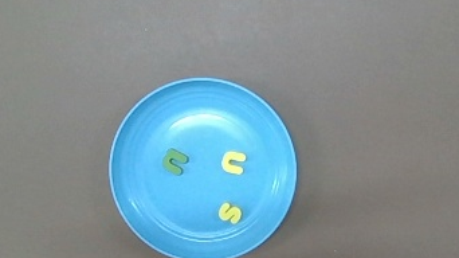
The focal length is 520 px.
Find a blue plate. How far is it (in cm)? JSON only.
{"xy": [201, 149], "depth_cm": 56.5}
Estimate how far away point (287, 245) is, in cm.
58.8
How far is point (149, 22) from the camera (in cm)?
55.1
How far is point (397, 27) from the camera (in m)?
0.555
